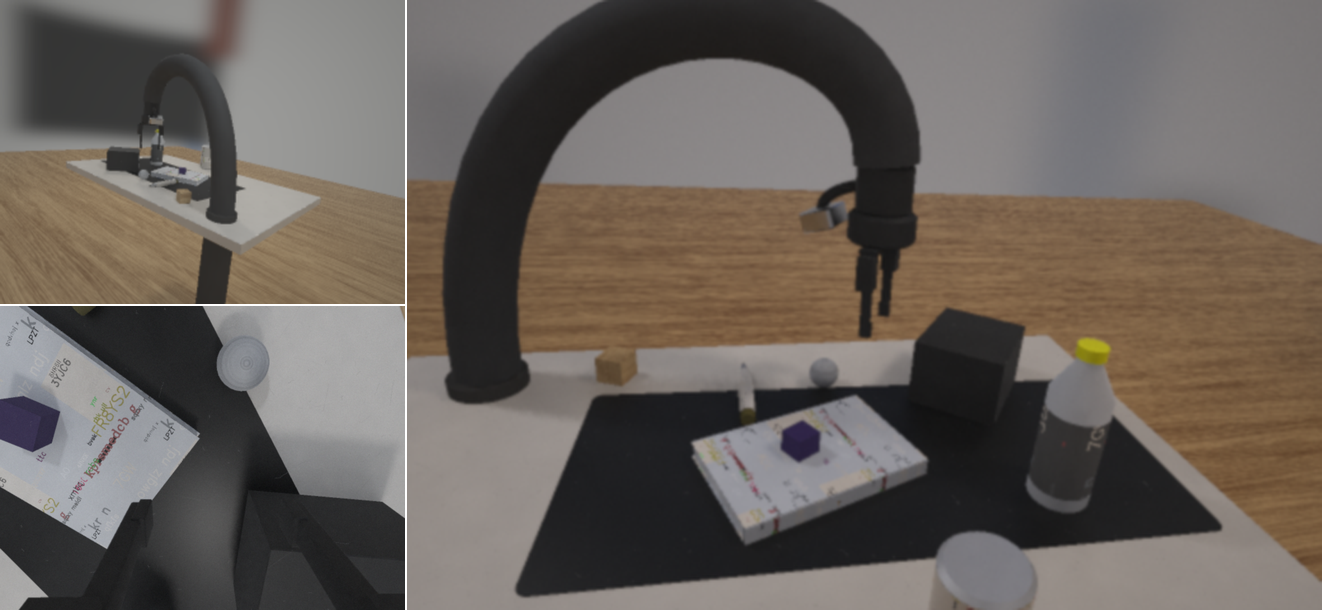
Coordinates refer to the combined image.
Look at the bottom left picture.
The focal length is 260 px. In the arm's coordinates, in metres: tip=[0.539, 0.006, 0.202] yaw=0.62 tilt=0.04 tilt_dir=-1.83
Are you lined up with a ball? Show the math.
Ball: pixel (243, 363)
Spot straight below the gripper: (211, 447)
Error right in the picture ≈ 0.020 m
Error up in the picture ≈ 0.072 m
Picture right, in the arm's axes = (cos(yaw), sin(yaw)) = (cos(0.62), sin(0.62)) = (0.814, 0.581)
Picture up, in the arm's axes = (-sin(yaw), cos(yaw)) = (-0.581, 0.814)
Move = error right × picture right + error up × picture up = 0.020 × (0.814, 0.581) + 0.072 × (-0.581, 0.814) = (-0.026, 0.070) m
New position = tip + move = (0.539, 0.006) + (-0.026, 0.070) = (0.513, 0.076) m
Length of the move = √((-0.026)² + 0.070²) = 0.075 m
Lined up (within 0.02 m)? 0.075 ≥ 0.02, so no
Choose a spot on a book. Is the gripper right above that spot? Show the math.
Book: pixel (91, 433)
Spot straight below the gripper: (211, 447)
Error right in the picture ≈ -0.102 m
Error up in the picture ≈ 0.016 m
Picture right, in the arm's axes = (cos(yaw), sin(yaw)) = (cos(0.62), sin(0.62)) = (0.814, 0.581)
Picture up, in the arm's axes = (-sin(yaw), cos(yaw)) = (-0.581, 0.814)
Move = error right × picture right + error up × picture up = -0.102 × (0.814, 0.581) + 0.016 × (-0.581, 0.814) = (-0.092, -0.046) m
New position = tip + move = (0.539, 0.006) + (-0.092, -0.046) = (0.447, -0.040) m
Length of the move = √((-0.092)² + (-0.046)²) = 0.103 m
Lined up (within 0.02 m)? 0.103 ≥ 0.02, so no
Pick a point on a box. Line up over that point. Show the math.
Box: pixel (286, 569)
Spot straight below the gripper: (211, 447)
Error right in the picture ≈ 0.050 m
Error up in the picture ≈ -0.059 m
Picture right, in the arm's axes = (cos(yaw), sin(yaw)) = (cos(0.62), sin(0.62)) = (0.814, 0.581)
Picture up, in the arm's axes = (-sin(yaw), cos(yaw)) = (-0.581, 0.814)
Move = error right × picture right + error up × picture up = 0.050 × (0.814, 0.581) + (-0.059) × (-0.581, 0.814) = (0.075, -0.019) m
New position = tip + move = (0.539, 0.006) + (0.075, -0.019) = (0.614, -0.013) m
Length of the move = √(0.075² + (-0.019)²) = 0.077 m
Lined up before moving (within 0.02 m)? 0.077 ≥ 0.02, so no
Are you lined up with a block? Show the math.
Block: pixel (27, 422)
Spot straight below the gripper: (211, 447)
Error right in the picture ≈ -0.136 m
Error up in the picture ≈ 0.030 m
Picture right, in the arm's axes = (cos(yaw), sin(yaw)) = (cos(0.62), sin(0.62)) = (0.814, 0.581)
Picture up, in the arm's axes = (-sin(yaw), cos(yaw)) = (-0.581, 0.814)
Move = error right × picture right + error up × picture up = -0.136 × (0.814, 0.581) + 0.030 × (-0.581, 0.814) = (-0.128, -0.055) m
New position = tip + move = (0.539, 0.006) + (-0.128, -0.055) = (0.411, -0.049) m
Length of the move = √((-0.128)² + (-0.055)²) = 0.139 m
Lined up (within 0.02 m)? 0.139 ≥ 0.02, so no
